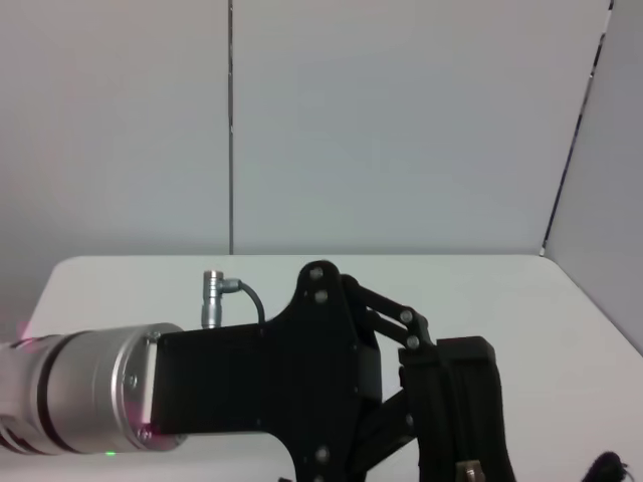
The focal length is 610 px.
distance between pixel column 347, row 433 and the table at column 462, row 296 (meters) ... 0.491
pixel column 256, row 79 to pixel column 342, row 86 straight line (meters) ... 0.092
range to the table at column 462, row 296 (meters) ... 0.670
depth offset pixel column 295, row 232 relative to pixel column 92, row 106 (meters) ... 0.101
pixel column 342, row 86 vs pixel column 347, row 433 farther ... pixel column 342, row 86
pixel column 256, row 79 depth estimate (meters) ... 0.645
